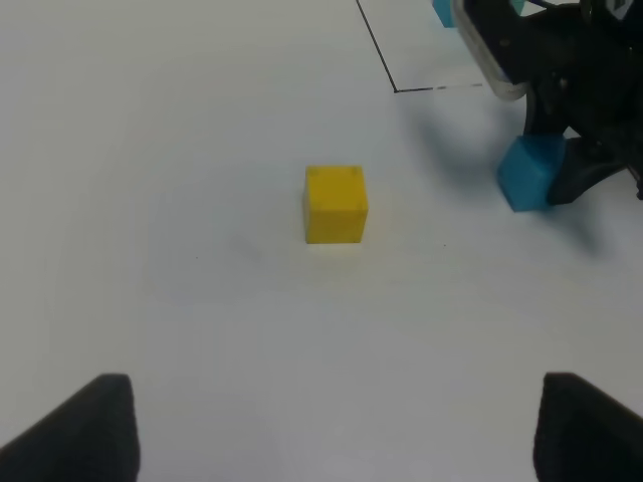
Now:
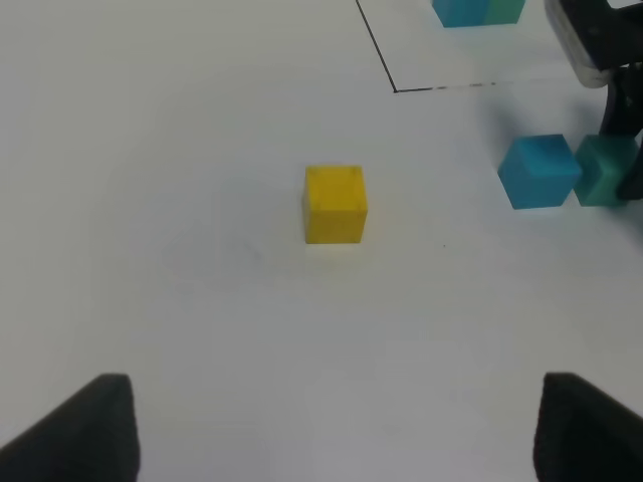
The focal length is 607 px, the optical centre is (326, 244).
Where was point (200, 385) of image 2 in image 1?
[200, 384]
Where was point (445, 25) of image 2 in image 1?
[446, 25]
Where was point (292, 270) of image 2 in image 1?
[293, 270]
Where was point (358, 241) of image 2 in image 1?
[358, 241]
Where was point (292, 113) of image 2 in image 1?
[292, 113]
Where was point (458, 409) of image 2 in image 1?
[459, 409]
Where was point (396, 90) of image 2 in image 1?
[396, 90]
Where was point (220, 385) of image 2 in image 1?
[220, 384]
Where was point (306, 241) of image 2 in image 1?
[307, 241]
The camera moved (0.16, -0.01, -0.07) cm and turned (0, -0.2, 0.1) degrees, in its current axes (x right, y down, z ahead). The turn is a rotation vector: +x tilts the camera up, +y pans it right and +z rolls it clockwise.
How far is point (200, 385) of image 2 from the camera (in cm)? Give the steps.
In image 1: (200, 384)
Lens distortion: small
Without the rotation = (200, 384) rotated by (0, 0.2, -0.1) degrees = (202, 384)
Shift in x = 202 - 200 = 2 px, too small to triangulate
Depth: about 37.1 cm
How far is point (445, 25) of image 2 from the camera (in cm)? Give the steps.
In image 1: (446, 25)
Lens distortion: small
Without the rotation = (446, 25) rotated by (0, 0.2, -0.1) degrees = (448, 25)
Shift in x = 448 - 445 = 3 px, too small to triangulate
Depth: about 61.1 cm
